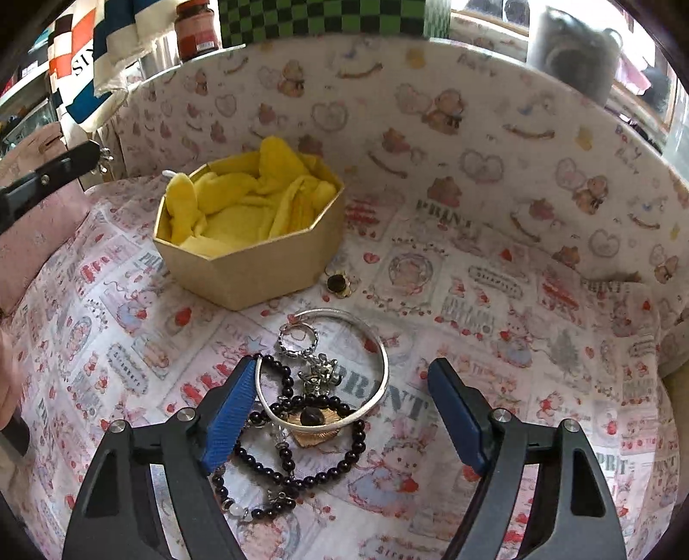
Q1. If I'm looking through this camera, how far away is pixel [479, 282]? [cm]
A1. Roughly 15.8 centimetres.

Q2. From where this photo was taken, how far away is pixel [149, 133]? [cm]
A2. Roughly 29.3 centimetres.

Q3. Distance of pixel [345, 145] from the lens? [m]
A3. Roughly 0.210 metres.

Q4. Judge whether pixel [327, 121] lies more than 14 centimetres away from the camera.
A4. Yes.

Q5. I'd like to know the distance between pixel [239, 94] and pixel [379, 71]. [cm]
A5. Roughly 15.0 centimetres.

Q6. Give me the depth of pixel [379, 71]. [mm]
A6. Roughly 144 millimetres.

